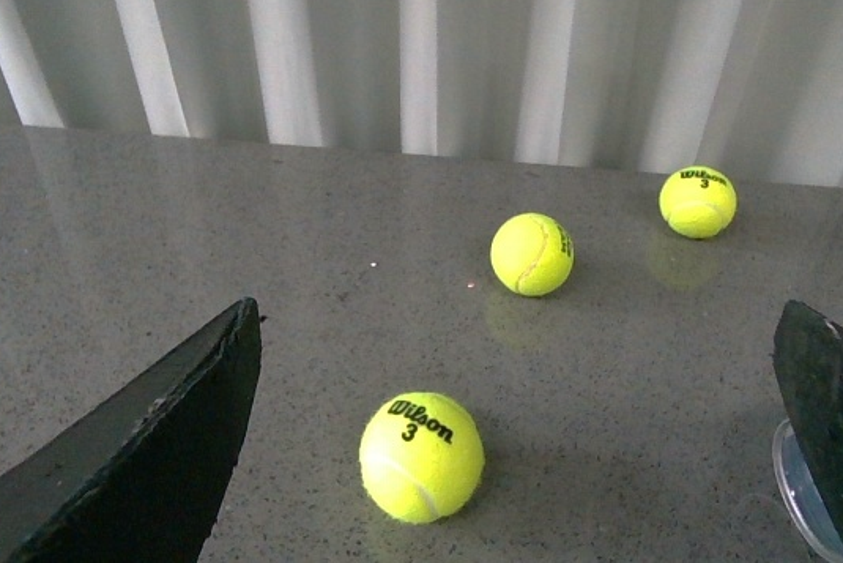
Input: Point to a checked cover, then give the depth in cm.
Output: I'd need a view that shows the checked cover, and this one doesn't.
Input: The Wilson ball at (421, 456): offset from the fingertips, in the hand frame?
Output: 2.6 cm left, 21.3 cm down and 13.8 cm forward to reach the Wilson ball at (421, 456).
